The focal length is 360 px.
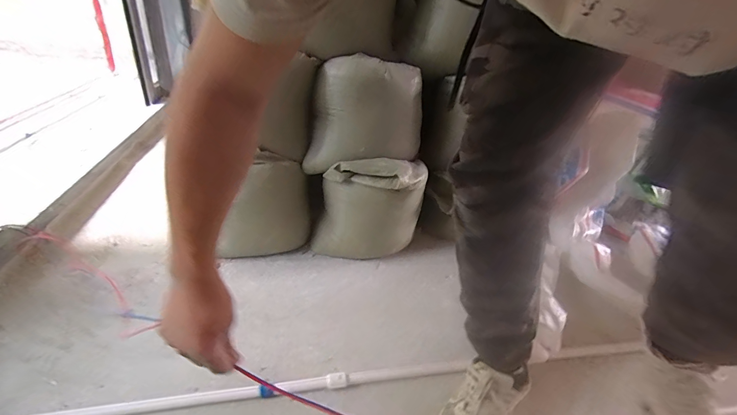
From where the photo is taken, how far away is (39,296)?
0.847 m

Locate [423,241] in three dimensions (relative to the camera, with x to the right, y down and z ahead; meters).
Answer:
(0.174, 0.109, 1.137)

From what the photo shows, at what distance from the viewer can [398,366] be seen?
77.7 cm

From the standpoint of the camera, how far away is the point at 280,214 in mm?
1026

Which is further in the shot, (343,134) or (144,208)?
(144,208)

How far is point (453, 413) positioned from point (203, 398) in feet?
1.536

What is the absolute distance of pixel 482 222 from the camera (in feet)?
1.417

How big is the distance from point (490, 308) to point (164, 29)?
2.467 metres

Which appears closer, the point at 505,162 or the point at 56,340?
the point at 505,162

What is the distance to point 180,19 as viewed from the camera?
93.98 inches

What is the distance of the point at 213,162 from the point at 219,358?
0.245 m

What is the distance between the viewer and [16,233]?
0.929m

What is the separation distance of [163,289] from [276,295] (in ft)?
0.984

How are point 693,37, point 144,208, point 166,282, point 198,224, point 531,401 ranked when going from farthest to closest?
point 144,208 > point 166,282 > point 531,401 > point 198,224 > point 693,37

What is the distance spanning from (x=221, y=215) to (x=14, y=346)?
711mm

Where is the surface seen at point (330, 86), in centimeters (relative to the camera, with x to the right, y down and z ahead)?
(-9.5, -30.3, 89.8)

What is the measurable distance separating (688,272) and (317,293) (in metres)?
0.775

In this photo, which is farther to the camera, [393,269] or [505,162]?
[393,269]

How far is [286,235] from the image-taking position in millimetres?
1059

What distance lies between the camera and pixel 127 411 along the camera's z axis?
650 mm

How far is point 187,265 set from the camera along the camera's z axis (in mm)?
407

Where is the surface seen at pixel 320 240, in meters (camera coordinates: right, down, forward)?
(-0.143, 0.100, 1.071)

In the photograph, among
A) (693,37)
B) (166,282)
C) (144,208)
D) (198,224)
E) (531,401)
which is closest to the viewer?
(693,37)
